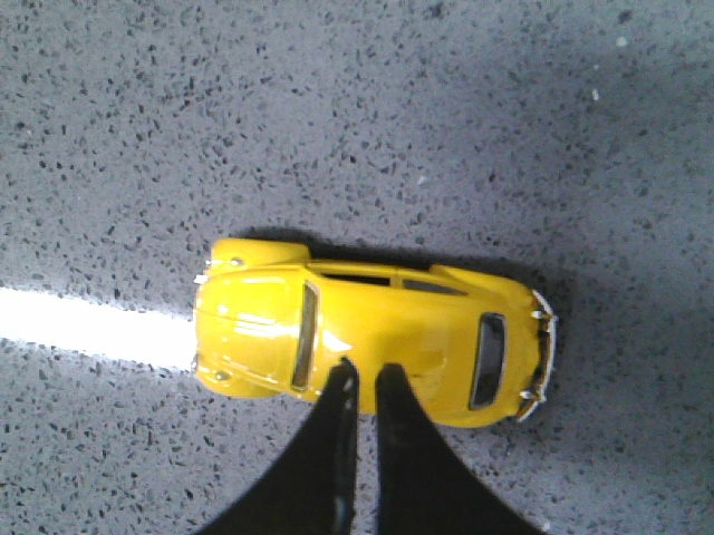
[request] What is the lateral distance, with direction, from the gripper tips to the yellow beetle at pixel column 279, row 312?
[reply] From here, 0.022m to the left.
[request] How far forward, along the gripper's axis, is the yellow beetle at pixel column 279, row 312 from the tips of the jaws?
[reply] About 0.035m, forward only.
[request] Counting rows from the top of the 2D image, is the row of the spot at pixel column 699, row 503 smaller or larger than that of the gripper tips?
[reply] The row number is larger for the spot at pixel column 699, row 503.
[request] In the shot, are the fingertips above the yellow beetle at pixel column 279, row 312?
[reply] No.
